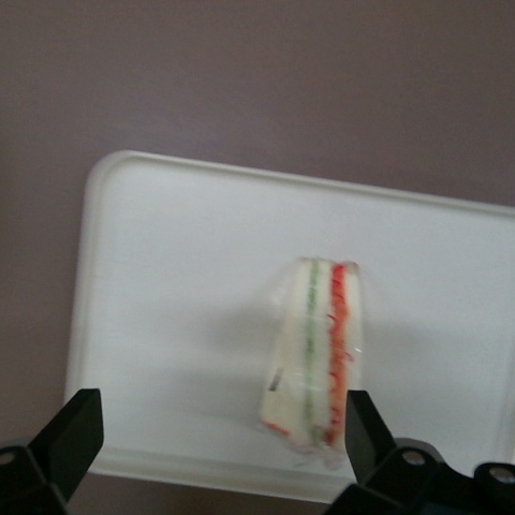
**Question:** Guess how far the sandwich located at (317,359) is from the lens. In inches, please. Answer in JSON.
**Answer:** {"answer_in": 13.6}

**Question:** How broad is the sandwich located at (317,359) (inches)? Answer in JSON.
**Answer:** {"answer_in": 2.9}

